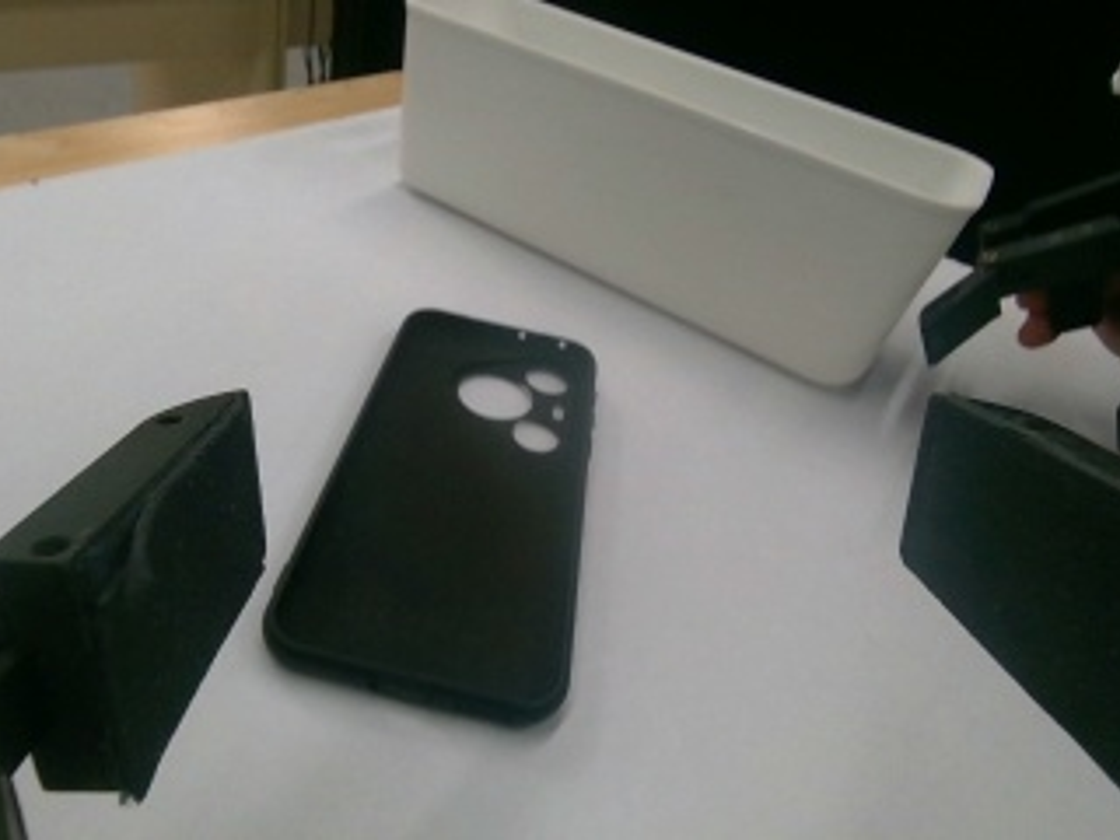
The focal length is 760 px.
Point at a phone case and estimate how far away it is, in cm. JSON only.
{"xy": [425, 603], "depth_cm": 20.9}
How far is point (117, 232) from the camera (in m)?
0.33
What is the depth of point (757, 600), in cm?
23.5
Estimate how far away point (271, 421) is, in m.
0.26
